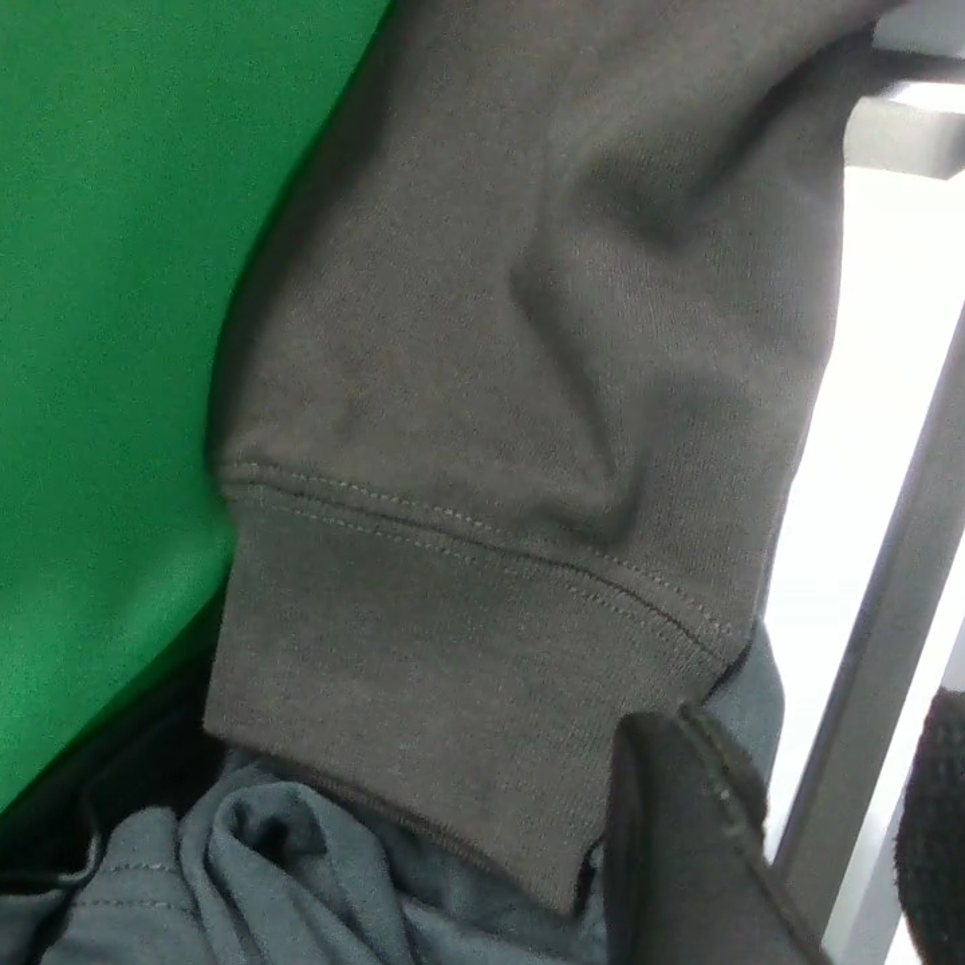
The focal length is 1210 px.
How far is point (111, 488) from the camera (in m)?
0.211
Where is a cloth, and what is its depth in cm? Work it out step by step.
Position in the image: (526, 343)
Opposite edges: (228, 324), (790, 474)
Size in pixels = sqrt((790 - 228)^2 + (474 - 324)^2) = 582 px
Actual size: about 10.5 cm
Distance from the camera = focal length * actual size / size in pixels = 1210 * 10.5 / 582 = 21.8 cm
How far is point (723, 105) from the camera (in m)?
0.208
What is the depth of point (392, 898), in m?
0.219
